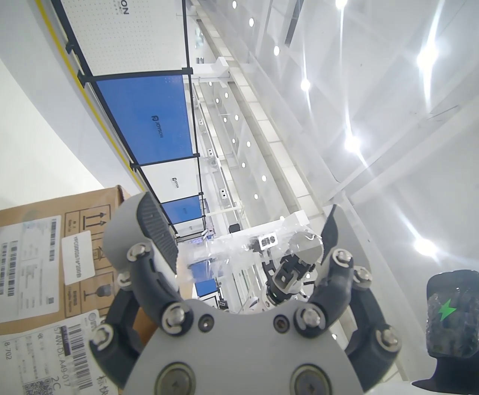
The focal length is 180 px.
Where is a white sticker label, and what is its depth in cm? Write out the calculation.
Location: (79, 266)
Endpoints: (75, 234), (80, 280)
Apparent size = √((80 − 75)² + (280 − 234)²) = 46 px
Actual size ≈ 4.9 cm
Distance from the camera = focal length × actual size ÷ apparent size = 180 × 4.9 ÷ 46 = 19.2 cm
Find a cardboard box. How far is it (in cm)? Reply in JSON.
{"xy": [90, 210], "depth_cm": 19.9}
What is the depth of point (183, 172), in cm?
352.2
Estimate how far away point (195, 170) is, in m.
3.598
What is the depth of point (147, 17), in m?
1.491
